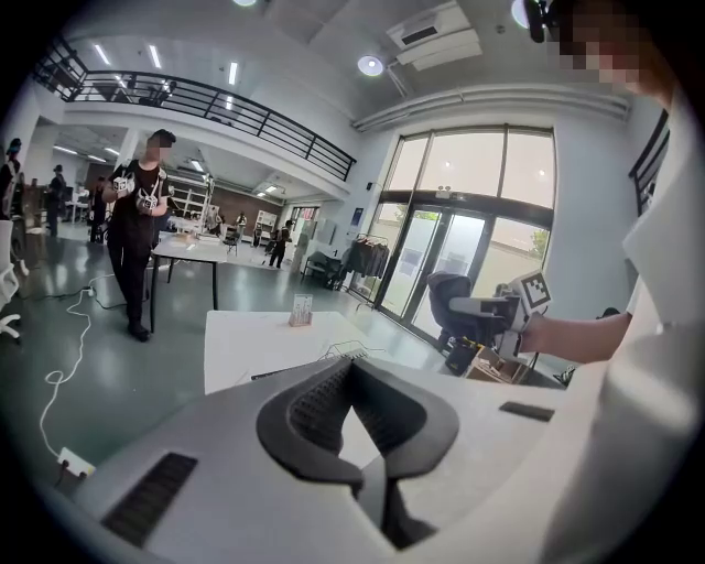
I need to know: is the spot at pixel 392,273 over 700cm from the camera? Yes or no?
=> no
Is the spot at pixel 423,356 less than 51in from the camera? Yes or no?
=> no
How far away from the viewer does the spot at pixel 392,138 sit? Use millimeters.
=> 3469mm
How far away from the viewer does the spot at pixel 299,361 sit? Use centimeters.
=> 50.9cm
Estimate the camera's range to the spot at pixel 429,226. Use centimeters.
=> 300.6cm
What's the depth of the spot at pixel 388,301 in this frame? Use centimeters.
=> 351.1cm
